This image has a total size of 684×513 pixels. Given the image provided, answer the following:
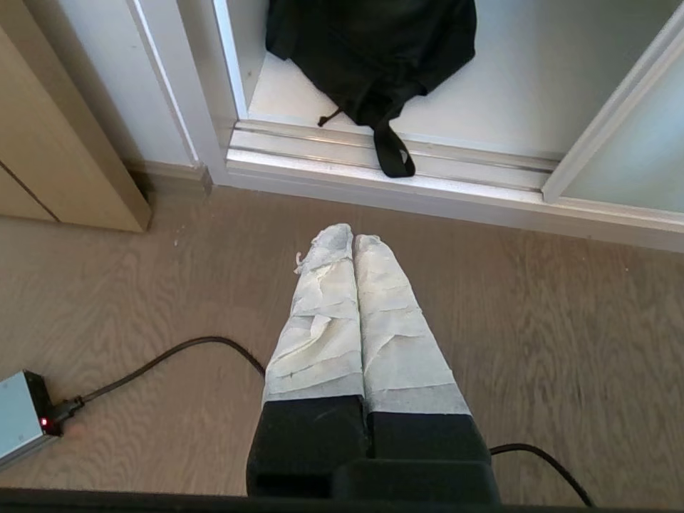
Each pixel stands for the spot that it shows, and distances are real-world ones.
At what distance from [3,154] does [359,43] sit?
59.7 centimetres

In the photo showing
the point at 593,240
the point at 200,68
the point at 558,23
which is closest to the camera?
the point at 200,68

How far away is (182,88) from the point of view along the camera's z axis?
0.627 meters

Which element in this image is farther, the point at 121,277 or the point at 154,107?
the point at 121,277

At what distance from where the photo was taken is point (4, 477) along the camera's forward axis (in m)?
0.628

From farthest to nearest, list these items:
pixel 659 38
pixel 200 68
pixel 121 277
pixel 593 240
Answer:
pixel 593 240 → pixel 121 277 → pixel 200 68 → pixel 659 38

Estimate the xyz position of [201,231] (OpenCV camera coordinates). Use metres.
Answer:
(-0.251, -0.045, 0.812)

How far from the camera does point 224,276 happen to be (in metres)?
0.779

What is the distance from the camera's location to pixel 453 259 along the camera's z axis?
0.817 metres

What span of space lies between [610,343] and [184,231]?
73.7 cm

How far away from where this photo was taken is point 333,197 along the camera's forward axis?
849 millimetres

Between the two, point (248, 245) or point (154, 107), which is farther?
point (248, 245)

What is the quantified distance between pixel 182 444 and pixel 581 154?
71.4cm

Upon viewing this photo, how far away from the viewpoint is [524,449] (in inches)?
27.17

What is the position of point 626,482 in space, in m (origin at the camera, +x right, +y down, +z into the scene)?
(0.404, 0.322, 0.680)

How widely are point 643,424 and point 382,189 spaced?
0.537 m

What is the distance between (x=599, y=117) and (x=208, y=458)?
2.319 feet

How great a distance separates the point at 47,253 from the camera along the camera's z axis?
777mm

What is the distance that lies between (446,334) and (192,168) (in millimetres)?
510

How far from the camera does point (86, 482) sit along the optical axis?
62.9 centimetres

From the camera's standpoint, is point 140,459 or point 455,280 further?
point 455,280

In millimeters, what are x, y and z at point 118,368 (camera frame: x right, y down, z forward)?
(-355, 177, 703)

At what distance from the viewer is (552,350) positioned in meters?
0.757
